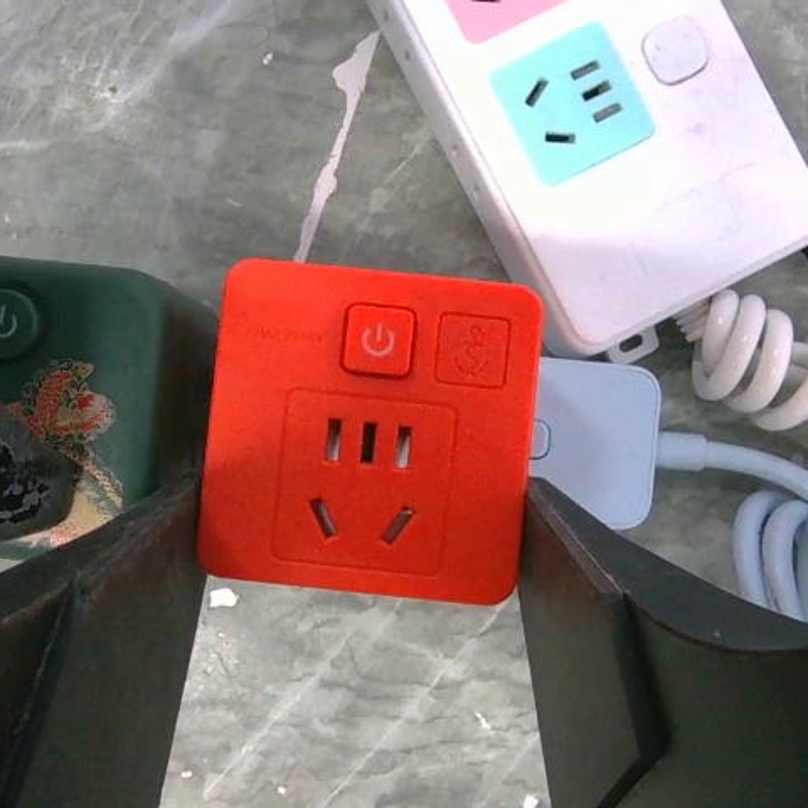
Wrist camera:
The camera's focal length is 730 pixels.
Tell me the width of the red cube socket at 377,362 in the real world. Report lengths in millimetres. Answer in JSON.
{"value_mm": 57}
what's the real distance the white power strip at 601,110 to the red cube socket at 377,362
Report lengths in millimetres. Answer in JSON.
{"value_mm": 109}
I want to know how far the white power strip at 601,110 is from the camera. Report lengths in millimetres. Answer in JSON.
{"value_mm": 190}
